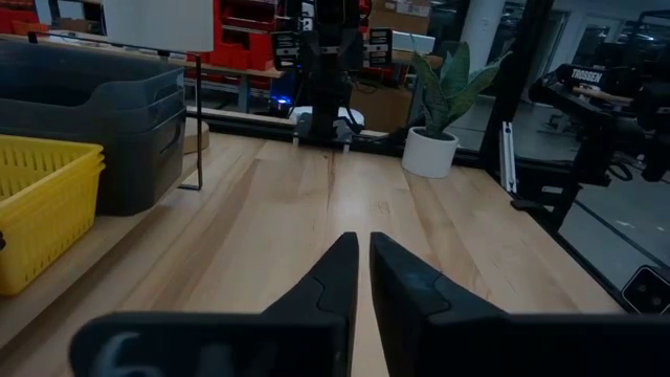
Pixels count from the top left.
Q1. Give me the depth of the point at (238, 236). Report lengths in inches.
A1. ~15.6 inches.

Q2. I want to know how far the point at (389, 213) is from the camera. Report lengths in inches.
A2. ~19.9 inches.

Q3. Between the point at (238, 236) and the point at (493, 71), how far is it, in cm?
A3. ~45.6 centimeters.

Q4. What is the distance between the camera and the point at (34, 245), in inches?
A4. ~9.5 inches.

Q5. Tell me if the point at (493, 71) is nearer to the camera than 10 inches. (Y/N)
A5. N.

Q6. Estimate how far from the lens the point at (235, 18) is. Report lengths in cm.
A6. ~192.9 centimeters.

